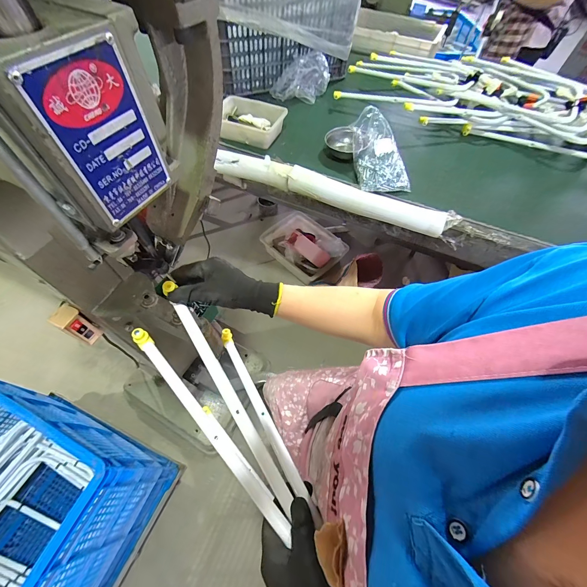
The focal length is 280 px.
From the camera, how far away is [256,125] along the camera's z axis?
3.201 ft

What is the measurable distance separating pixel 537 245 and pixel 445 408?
851 mm

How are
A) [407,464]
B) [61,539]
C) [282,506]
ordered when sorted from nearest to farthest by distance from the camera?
[407,464] < [282,506] < [61,539]

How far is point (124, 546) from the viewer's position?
0.913 meters

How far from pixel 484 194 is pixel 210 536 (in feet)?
5.289

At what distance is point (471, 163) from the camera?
1.026 metres

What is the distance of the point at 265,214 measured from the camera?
2127 millimetres

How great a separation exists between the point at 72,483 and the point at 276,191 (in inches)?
52.58

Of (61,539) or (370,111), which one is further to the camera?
(370,111)

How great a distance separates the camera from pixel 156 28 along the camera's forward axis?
0.221 meters

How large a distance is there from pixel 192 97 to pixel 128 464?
37.59 inches

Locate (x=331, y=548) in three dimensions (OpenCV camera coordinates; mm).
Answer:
(31, 209, 229)

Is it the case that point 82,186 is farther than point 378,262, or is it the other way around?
point 378,262

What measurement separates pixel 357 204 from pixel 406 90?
810 mm

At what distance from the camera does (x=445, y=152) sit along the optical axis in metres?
1.064

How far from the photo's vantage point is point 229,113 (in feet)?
3.417

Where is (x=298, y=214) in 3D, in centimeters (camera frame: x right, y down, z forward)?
(3.1, -55.0, 195.3)

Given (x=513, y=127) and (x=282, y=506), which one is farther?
(x=513, y=127)

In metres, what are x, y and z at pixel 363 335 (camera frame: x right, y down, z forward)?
(0.100, 0.059, 0.398)

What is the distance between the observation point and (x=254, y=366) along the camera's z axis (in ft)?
4.388

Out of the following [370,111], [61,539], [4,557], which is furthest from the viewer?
[4,557]

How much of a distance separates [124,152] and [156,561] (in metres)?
1.391

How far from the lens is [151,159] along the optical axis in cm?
24.0
